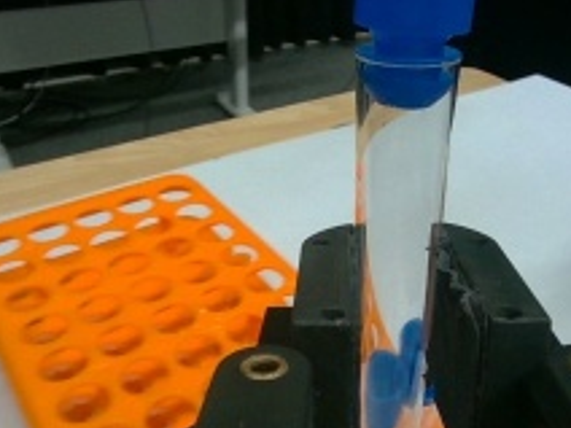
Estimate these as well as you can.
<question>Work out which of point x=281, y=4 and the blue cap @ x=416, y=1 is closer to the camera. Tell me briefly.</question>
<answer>The blue cap @ x=416, y=1.</answer>
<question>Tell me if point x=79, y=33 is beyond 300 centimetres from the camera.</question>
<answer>nope</answer>
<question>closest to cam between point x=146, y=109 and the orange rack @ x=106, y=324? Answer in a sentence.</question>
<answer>I'd say the orange rack @ x=106, y=324.</answer>
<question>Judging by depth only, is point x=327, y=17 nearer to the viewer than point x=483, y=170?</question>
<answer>nope</answer>
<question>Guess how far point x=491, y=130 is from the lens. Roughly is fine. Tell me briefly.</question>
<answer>About 52 centimetres.</answer>
